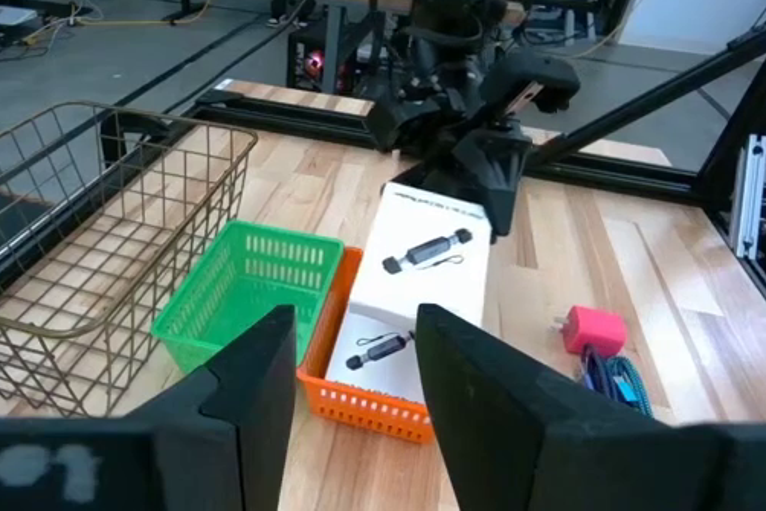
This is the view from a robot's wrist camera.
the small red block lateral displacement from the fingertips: 23cm to the right
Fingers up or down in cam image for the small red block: down
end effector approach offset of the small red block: 28cm
